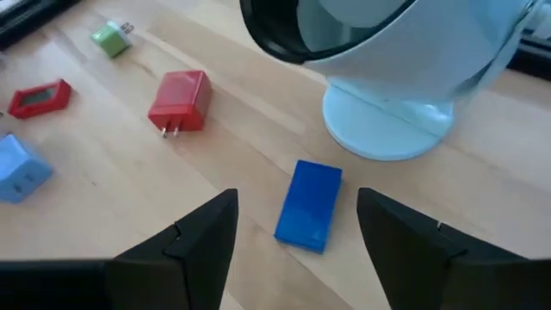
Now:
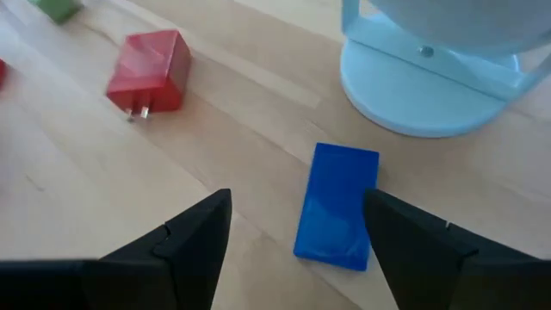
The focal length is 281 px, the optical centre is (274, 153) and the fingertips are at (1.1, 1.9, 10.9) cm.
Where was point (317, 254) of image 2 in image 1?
[290, 238]
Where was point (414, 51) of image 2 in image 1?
[377, 97]
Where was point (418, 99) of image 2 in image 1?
[377, 132]
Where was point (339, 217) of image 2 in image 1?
[310, 213]
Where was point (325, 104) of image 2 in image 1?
[309, 132]
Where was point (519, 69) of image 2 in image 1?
[452, 113]
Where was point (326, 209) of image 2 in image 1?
[302, 207]
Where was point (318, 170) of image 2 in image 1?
[297, 179]
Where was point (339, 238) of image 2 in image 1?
[308, 228]
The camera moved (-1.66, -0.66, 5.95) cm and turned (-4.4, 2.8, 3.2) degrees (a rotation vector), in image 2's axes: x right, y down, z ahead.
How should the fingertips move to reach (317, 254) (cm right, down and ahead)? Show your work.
Match in image 1: (290, 238)
Lens distortion: small
With the camera's turn undone = (290, 238) rotated by (4.4, -2.8, -3.2) degrees = (280, 214)
Disparity in y = 214 - 254 = -40 px
Pixels from centre = 214 - 153 = 61 px
Depth = (focal length * move down - pixels from centre * move ahead) / disparity = (281 * (-0.66) - 61 * 5.95) / (-40) = (-185.46 - 362.95) / (-40) = -548.41 / (-40) = 13.7 cm
Right of the camera = (x - centre x) * depth / focal length = (317 - 274) * 13.7 / 281 = 2.1 cm
Down from the camera = (y - centre y) * depth / focal length = (254 - 153) * 13.7 / 281 = 4.9 cm
From the fingertips = (right, down, depth) - fingertips = (2.1, 4.9, 13.7) - (1.1, 1.9, 10.9) = (1.0, 3.0, 2.8) cm
Between the fingers? no
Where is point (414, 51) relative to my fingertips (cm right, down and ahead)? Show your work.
Match in image 1: (377, 97)
Lens distortion: small
With the camera's turn undone = (377, 97) rotated by (4.4, -2.8, -3.2) degrees = (360, 70)
Disparity in x = 360 - 414 = -54 px
Pixels from centre = 360 - 274 = 86 px
Depth = (focal length * move right - pixels from centre * move ahead) / disparity = (281 * (-1.66) - 86 * 5.95) / (-54) = (-466.46 - 511.7) / (-54) = -978.16 / (-54) = 18.1 cm
Right of the camera = (x - centre x) * depth / focal length = (414 - 274) * 18.1 / 281 = 9.0 cm
Down from the camera = (y - centre y) * depth / focal length = (51 - 153) * 18.1 / 281 = -6.6 cm
From the fingertips = (right, down, depth) - fingertips = (9.0, -6.6, 18.1) - (1.1, 1.9, 10.9) = (7.9, -8.5, 7.2) cm
Between the fingers? no
